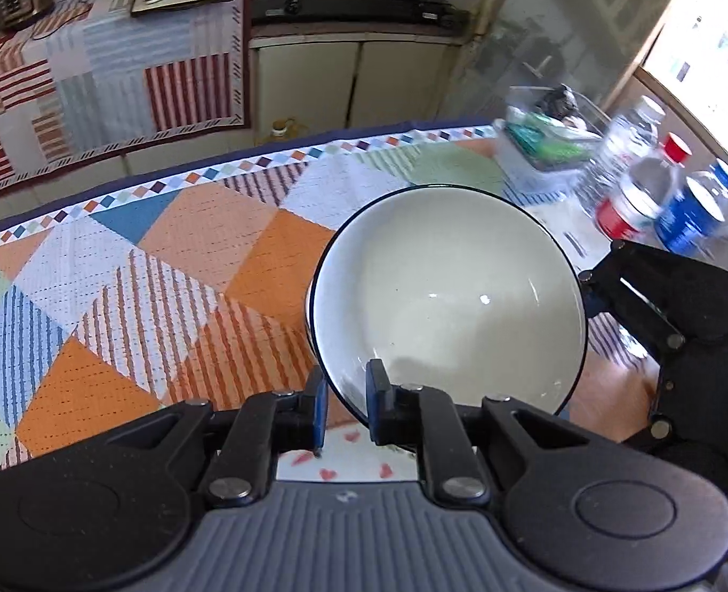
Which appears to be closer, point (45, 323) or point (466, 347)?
point (466, 347)

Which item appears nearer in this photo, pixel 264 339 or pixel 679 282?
pixel 679 282

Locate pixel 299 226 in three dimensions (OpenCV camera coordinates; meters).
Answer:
(-0.069, -0.075, 0.422)

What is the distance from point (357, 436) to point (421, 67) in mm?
1309

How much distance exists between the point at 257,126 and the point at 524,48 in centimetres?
84.5

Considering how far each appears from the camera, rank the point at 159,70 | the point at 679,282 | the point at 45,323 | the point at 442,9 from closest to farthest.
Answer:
1. the point at 679,282
2. the point at 45,323
3. the point at 159,70
4. the point at 442,9

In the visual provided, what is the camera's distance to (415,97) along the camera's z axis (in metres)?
1.326

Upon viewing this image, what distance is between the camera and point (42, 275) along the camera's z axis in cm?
33.6

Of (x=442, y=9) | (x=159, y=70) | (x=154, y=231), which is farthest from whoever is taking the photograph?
(x=442, y=9)

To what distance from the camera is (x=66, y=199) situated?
1.285 ft

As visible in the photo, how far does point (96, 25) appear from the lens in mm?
653

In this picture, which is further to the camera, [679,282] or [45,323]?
[45,323]

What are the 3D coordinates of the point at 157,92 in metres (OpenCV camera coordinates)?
(-0.583, -0.575, 0.914)

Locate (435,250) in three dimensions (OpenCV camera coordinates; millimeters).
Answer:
(33, -20, 179)

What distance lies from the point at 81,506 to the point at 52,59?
1.165m

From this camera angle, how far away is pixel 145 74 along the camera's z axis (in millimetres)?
847

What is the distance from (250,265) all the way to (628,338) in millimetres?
443

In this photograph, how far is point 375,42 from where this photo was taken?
1.070 m

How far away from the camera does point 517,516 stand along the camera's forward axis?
0.052m

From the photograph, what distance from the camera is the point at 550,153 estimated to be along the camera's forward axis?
0.443m

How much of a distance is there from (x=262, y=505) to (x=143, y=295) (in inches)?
14.14

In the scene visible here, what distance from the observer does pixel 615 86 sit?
0.636 meters

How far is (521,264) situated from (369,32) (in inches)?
45.95
